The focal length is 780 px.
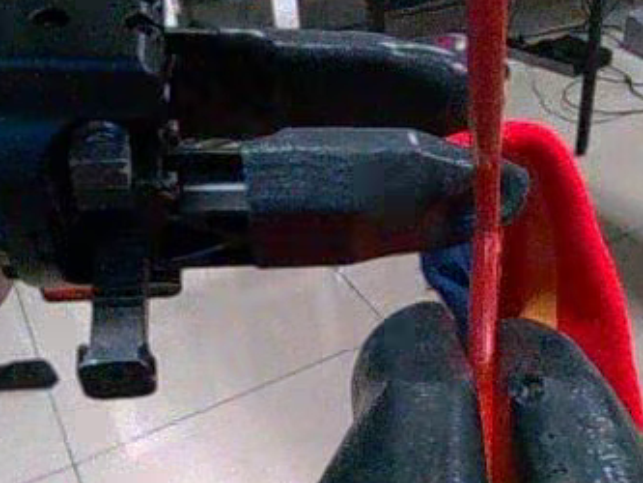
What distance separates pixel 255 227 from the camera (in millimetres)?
142

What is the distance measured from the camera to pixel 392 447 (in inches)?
2.44

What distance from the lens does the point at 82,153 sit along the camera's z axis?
126 mm

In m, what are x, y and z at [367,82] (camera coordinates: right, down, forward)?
(0.010, -0.034, 0.168)

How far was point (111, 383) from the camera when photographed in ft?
0.468

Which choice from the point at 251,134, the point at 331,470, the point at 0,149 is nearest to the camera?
the point at 331,470

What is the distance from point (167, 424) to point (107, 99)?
1.008 m

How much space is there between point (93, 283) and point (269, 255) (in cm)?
3.1

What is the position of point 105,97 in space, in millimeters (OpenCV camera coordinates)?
(-34, -23, 129)

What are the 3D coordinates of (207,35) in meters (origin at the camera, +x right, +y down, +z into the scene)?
(-0.022, -0.041, 0.163)

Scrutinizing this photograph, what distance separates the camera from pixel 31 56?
12.7cm

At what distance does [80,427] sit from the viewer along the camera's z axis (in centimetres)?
110.3

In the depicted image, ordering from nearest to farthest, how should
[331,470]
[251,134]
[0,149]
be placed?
[331,470] < [0,149] < [251,134]

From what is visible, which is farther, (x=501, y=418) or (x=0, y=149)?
(x=0, y=149)

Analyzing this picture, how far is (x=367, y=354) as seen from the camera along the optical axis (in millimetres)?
83

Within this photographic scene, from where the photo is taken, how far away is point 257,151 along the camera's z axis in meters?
0.140

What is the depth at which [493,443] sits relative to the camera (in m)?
0.073

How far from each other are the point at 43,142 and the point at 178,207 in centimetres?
2.4

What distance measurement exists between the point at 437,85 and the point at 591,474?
11.7cm

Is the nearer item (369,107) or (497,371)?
(497,371)

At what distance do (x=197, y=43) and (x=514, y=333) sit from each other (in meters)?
0.104

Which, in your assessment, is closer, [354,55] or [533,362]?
[533,362]
